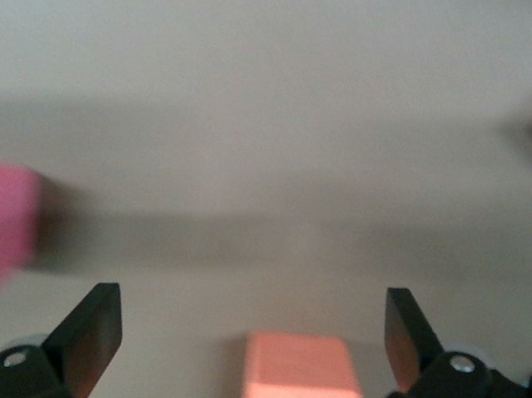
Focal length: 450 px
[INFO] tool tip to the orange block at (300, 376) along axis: 0.090 meters
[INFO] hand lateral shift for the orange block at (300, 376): Right 0.021 meters
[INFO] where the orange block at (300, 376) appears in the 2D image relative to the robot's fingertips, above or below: Below
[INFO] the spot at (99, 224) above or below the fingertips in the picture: Above
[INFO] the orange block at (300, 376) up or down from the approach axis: Down
